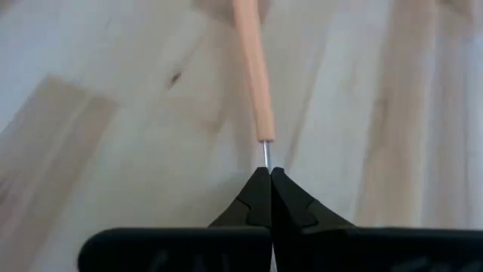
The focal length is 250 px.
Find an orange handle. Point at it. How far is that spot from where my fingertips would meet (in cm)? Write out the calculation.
Where the fingertips would meet: pixel (268, 179), depth ≈ 10.9 cm
Orange handle: pixel (245, 29), depth ≈ 13.9 cm
Forward = object depth − fingertip depth = 13.9 − 10.9 = 3.0 cm
Right of the fingertips ≈ -1.0 cm
Down from the fingertips ≈ -8.0 cm
Total distance = √(forward² + right² + down²) = √(3.0² + (-1.0)² + (-8.0)²) = 8.6 cm
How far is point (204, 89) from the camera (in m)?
0.133
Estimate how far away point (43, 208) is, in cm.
10.2
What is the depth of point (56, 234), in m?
0.100
